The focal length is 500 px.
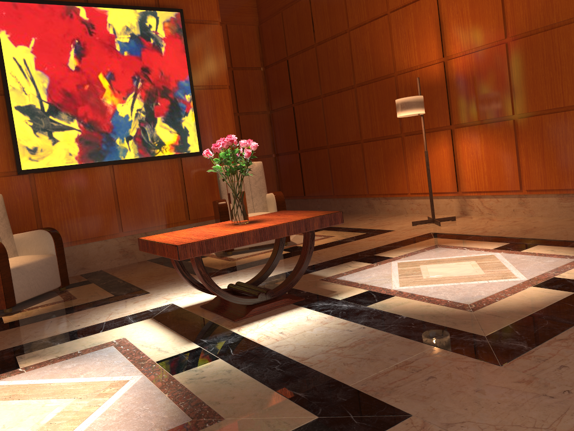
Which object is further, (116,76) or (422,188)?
(422,188)

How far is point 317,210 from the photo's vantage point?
27.8 ft

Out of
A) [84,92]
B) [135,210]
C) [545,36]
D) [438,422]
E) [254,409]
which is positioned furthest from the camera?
[135,210]

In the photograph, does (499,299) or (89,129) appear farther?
(89,129)

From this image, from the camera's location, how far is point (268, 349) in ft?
8.02

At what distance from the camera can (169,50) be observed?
5801 millimetres

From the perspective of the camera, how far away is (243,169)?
10.8 feet

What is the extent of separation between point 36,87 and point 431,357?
15.3ft

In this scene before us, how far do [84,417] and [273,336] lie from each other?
3.24 feet

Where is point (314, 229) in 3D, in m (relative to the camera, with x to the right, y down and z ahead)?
(0.17, 0.22, 3.18)

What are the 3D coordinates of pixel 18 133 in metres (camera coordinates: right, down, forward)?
(-2.67, -0.62, 4.93)

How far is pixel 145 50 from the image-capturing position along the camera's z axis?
5647mm

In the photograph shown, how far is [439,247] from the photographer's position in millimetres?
4344

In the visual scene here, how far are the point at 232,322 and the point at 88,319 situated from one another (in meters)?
1.18

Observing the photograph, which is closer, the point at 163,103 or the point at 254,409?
the point at 254,409

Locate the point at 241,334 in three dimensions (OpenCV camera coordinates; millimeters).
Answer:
(-248, 761, 2731)

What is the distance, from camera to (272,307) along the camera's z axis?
311 centimetres

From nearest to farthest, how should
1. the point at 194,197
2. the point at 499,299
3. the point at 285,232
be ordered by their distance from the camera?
the point at 499,299 < the point at 285,232 < the point at 194,197

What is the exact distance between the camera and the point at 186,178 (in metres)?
5.96

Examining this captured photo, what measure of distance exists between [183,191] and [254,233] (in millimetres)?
3209

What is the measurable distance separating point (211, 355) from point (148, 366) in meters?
0.31

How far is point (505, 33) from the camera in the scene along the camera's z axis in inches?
205

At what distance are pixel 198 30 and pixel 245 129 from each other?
2.96 metres
